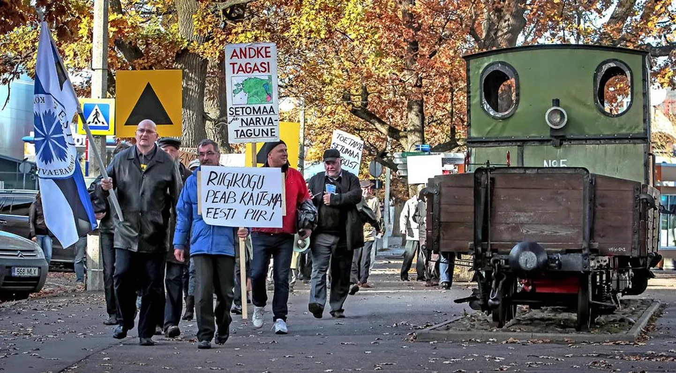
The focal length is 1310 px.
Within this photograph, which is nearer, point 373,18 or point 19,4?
point 19,4

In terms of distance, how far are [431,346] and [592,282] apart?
215cm

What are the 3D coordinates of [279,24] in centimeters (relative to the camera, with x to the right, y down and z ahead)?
(-123, -342, 2755)

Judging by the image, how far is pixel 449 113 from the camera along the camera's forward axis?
40906 millimetres

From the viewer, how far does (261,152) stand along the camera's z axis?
65.0 ft

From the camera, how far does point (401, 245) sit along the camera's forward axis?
179 feet

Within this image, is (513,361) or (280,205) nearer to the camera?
(513,361)

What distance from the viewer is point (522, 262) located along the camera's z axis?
38.1 feet

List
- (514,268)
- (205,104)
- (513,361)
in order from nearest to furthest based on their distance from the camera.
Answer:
(513,361) < (514,268) < (205,104)

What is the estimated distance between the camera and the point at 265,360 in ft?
32.6

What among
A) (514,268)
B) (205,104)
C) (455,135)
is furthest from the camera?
(455,135)

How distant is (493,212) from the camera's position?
12195mm

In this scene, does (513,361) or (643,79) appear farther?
(643,79)

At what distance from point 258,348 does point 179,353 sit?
0.78 m

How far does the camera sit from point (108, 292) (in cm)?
1277

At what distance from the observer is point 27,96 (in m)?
61.8

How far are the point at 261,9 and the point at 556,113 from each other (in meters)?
13.2

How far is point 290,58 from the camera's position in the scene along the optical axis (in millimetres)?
31125

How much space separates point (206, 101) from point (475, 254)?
16.6 m

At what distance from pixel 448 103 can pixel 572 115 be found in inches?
1102

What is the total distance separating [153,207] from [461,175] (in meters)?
2.97

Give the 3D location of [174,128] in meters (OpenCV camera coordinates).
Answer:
(-2.13, -0.76, 17.02)

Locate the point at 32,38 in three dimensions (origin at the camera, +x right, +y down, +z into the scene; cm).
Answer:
(-630, -304, 2695)
